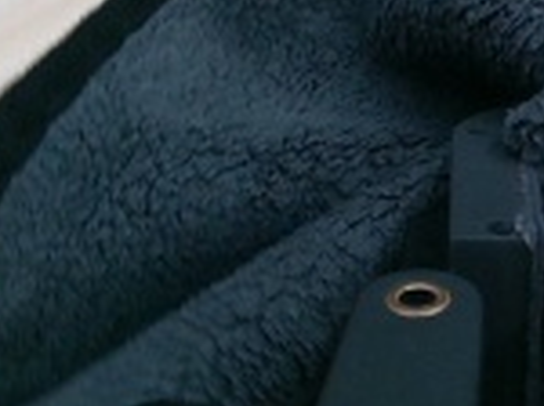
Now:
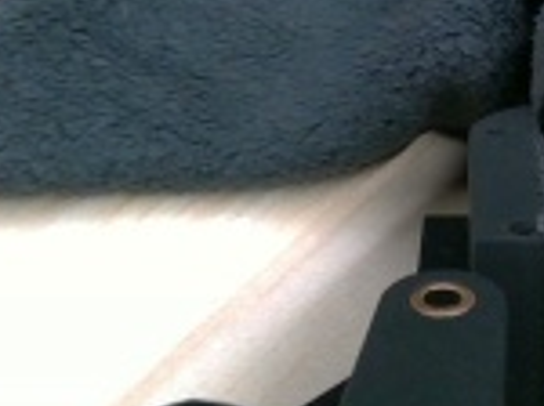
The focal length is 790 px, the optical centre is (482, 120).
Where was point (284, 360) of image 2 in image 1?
out of view
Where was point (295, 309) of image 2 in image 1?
out of view
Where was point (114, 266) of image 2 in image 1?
out of view
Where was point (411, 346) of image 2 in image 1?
on the gripper
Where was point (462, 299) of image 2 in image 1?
on the gripper
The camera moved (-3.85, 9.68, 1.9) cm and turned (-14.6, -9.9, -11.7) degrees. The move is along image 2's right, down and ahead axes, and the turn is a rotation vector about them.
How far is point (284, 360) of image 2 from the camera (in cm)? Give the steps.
In image 1: out of view, so can't triangulate
Depth ~ 14.4 cm
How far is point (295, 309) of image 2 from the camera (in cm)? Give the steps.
In image 1: out of view, so can't triangulate
Depth ~ 14.9 cm
